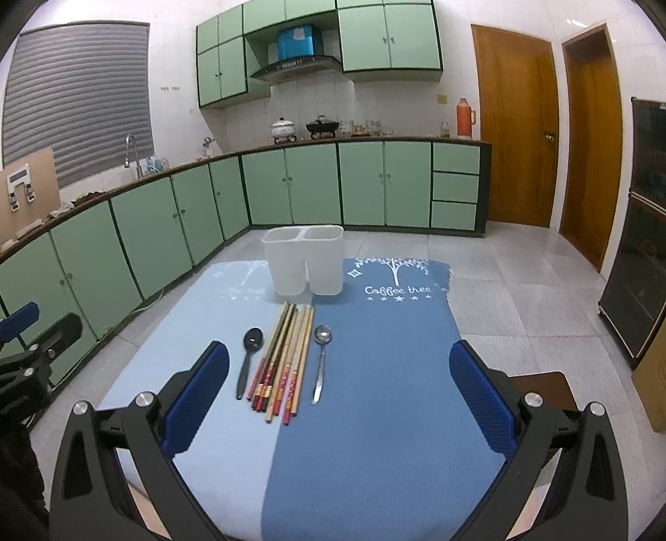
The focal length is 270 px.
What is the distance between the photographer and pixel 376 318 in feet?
1.489

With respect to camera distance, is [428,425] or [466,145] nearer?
[428,425]

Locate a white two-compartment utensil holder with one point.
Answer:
(303, 259)

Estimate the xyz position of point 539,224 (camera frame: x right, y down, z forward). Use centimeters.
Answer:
(215.2, -48.5, 214.5)

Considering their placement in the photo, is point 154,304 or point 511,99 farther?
point 511,99

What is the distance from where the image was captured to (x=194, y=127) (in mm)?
2182

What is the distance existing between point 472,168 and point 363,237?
1022 millimetres

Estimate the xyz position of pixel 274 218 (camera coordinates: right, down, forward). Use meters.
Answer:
(-0.552, -0.487, 2.433)

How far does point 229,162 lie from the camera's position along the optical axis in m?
2.101

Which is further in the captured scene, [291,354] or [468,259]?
[468,259]

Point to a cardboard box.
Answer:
[665,368]

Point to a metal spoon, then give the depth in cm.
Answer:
(321, 361), 37.3 cm

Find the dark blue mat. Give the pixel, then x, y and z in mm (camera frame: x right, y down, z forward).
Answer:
[382, 420], at (58, 180, 280)

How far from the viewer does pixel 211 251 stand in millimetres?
1983

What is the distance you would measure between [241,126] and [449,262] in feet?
8.443

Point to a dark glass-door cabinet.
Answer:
[652,246]

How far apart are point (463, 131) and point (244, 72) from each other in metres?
1.998

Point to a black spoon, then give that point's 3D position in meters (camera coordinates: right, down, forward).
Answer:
(248, 361), at (-0.129, 0.139, 0.377)

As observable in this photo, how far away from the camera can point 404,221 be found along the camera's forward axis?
82.07 inches

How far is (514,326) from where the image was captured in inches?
41.11

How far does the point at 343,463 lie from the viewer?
0.770 ft

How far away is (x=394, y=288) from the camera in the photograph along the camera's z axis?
0.529 metres

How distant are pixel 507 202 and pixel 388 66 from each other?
169.5 centimetres
